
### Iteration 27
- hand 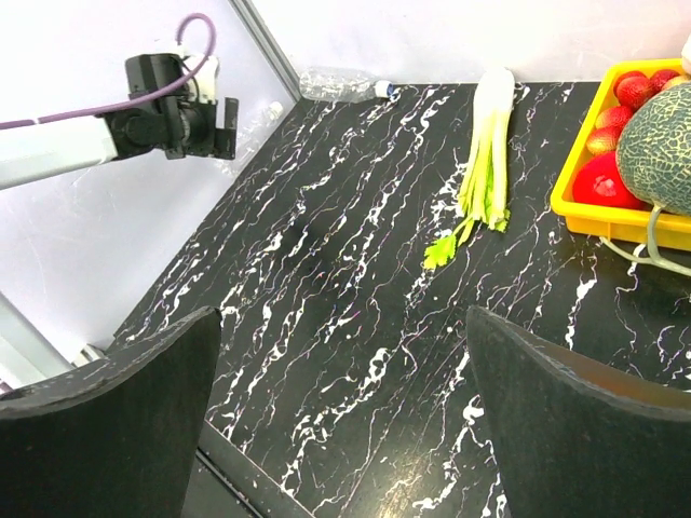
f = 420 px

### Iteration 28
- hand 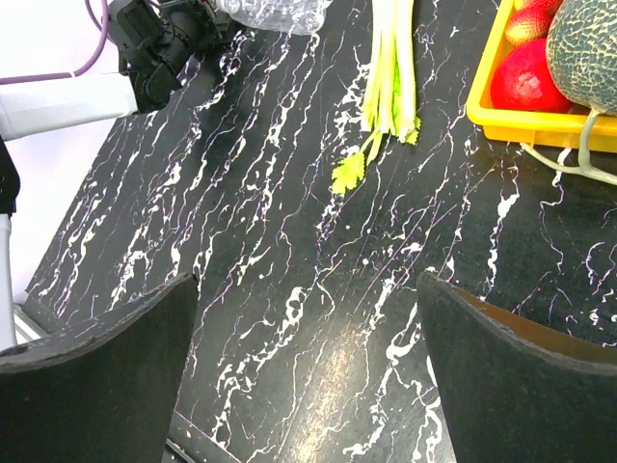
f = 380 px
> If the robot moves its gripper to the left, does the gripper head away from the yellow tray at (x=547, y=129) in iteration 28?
Yes
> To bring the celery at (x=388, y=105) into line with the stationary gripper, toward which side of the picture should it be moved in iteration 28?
Left
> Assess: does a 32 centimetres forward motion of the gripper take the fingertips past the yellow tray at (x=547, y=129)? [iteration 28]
Yes
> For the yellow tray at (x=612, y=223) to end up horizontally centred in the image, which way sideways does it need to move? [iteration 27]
Left
